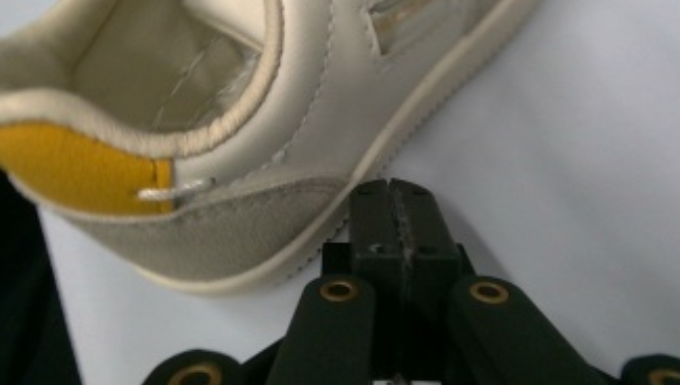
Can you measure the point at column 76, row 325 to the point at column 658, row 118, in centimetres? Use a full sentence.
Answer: The distance of the point at column 76, row 325 from the point at column 658, row 118 is about 16.4 centimetres.
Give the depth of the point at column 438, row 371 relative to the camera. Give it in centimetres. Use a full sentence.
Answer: The range from the camera to the point at column 438, row 371 is 7.9 centimetres.
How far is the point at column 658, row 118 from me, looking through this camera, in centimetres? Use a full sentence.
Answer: Measured from the camera, the point at column 658, row 118 is 10.8 centimetres away.
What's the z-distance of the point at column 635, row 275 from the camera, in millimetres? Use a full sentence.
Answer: The estimated depth of the point at column 635, row 275 from the camera is 100 millimetres.
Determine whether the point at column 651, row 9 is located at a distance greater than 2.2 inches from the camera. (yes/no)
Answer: yes
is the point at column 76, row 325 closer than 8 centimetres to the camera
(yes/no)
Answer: no
